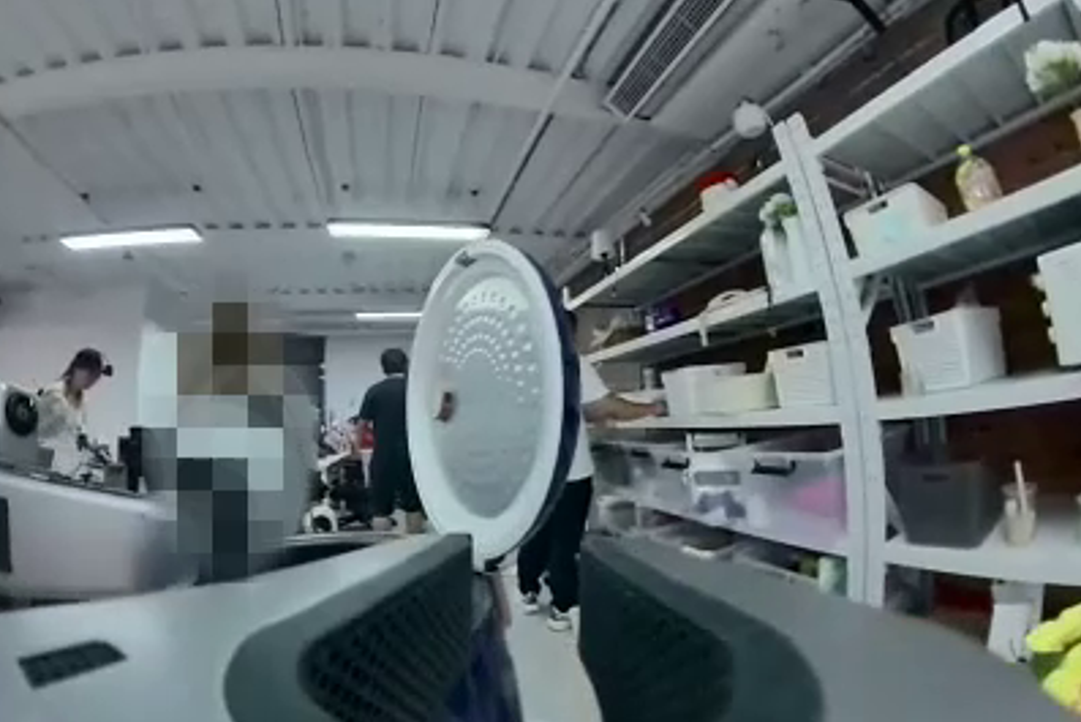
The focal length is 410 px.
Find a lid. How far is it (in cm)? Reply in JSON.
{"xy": [494, 404], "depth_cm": 33.2}
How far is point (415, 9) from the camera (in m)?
1.521
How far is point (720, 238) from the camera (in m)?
1.783
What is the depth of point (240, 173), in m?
2.443
